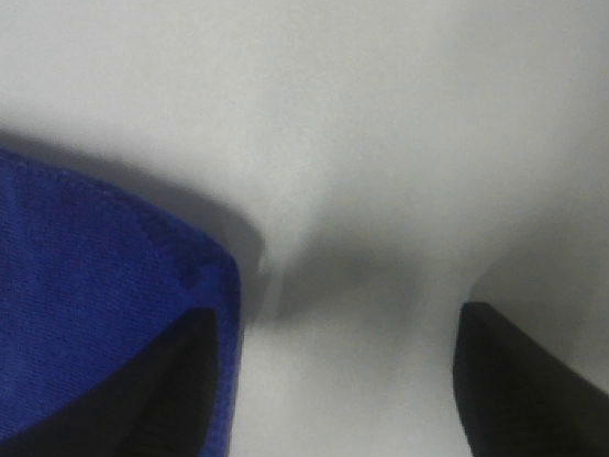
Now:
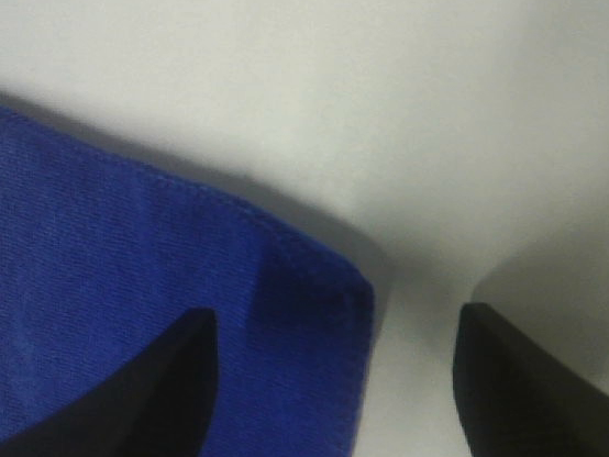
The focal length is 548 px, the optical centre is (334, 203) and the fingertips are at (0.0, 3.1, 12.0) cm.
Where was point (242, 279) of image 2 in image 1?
[115, 262]
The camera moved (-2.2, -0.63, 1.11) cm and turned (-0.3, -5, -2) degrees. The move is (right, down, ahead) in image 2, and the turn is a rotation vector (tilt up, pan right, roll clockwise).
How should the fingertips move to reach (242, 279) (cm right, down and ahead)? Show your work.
Same point in image 1: (115, 262)
Lens distortion: small
With the camera's turn undone = (115, 262) rotated by (0.3, 5, 2) degrees = (167, 251)
Parallax in x = 167 - 242 = -75 px
Pixels from centre = 167 - 334 = -167 px
Depth = (focal length * move right - pixels from centre * move ahead) / parallax = (548 * (-2.2) - (-167) * 1.11) / (-75) = (-1205.6 - (-185.37)) / (-75) = -1020.23 / (-75) = 13.6 cm
Right of the camera = (x - centre x) * depth / focal length = (242 - 334) * 13.6 / 548 = -2.3 cm
Down from the camera = (y - centre y) * depth / focal length = (279 - 203) * 13.6 / 548 = 1.9 cm
Offset = (right, down, depth) - fingertips = (-2.3, 1.9, 13.6) - (0.0, 3.1, 12.0) = (-2.3, -1.2, 1.6) cm
Would closing now pinch that exact spot? no
